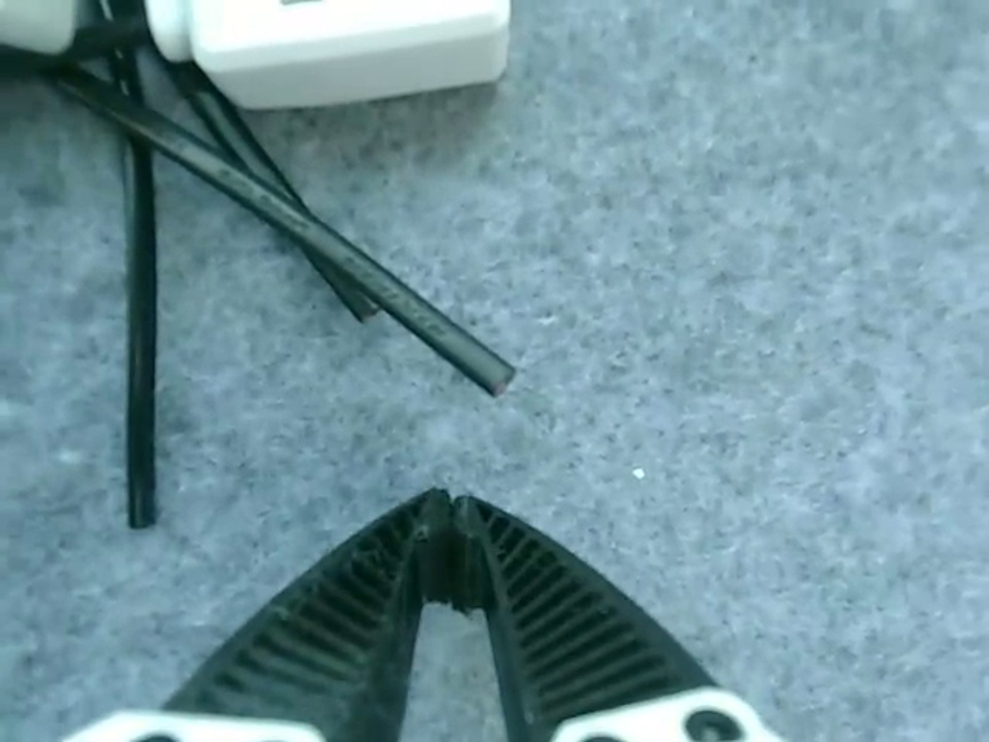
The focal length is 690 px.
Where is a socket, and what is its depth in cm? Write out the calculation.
Location: (350, 44)
Opposite edges: (163, 54), (507, 54)
Span in the image = 507 − 163 = 344 px
True span ≈ 5.7 cm
Distance = focal length × true span ÷ span in the image = 690 × 5.7 ÷ 344 = 11.4 cm
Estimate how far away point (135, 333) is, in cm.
12.4
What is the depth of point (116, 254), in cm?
12.6
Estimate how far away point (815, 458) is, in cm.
13.3
